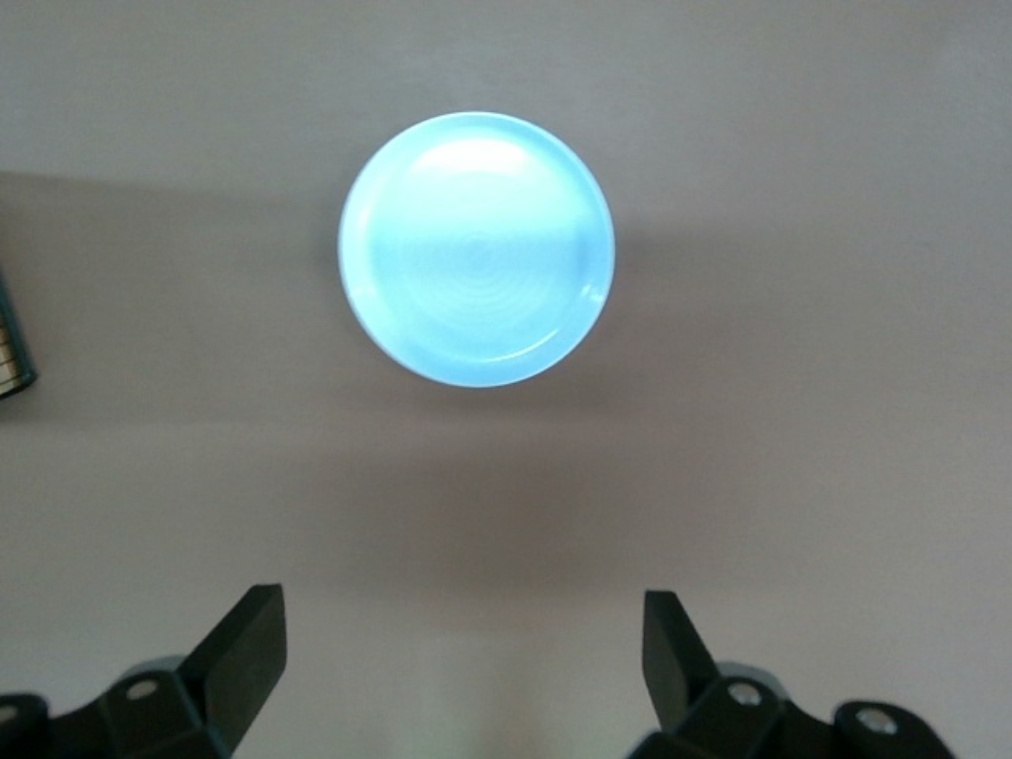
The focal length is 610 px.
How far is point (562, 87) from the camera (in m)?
0.400
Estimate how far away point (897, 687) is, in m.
0.566
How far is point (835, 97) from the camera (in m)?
0.401
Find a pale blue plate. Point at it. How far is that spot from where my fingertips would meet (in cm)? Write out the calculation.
Where the fingertips would meet: pixel (469, 604), depth ≈ 16.4 cm
Pale blue plate: pixel (476, 237), depth ≈ 43.1 cm
Ahead = object depth - fingertip depth = 43.1 - 16.4 = 26.7 cm
Right of the fingertips ≈ -1.3 cm
Down from the fingertips ≈ -16.1 cm
Straight-line distance = √(ahead² + right² + down²) = √(26.7² + (-1.3)² + (-16.1)²) = 31.2 cm
